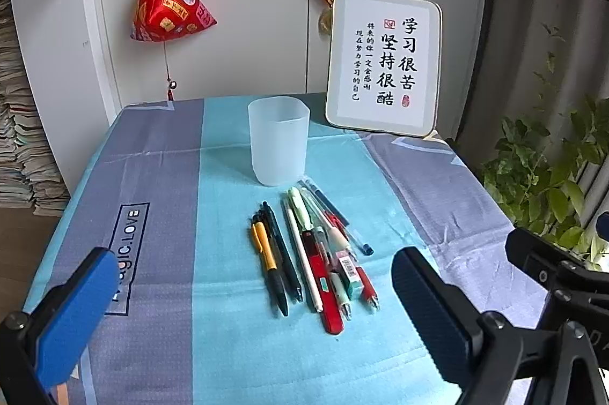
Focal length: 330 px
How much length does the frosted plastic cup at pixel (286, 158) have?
About 113mm.
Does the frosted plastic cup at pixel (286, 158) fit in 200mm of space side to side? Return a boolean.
True
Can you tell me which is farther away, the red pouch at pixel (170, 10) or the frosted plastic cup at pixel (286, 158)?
The red pouch.
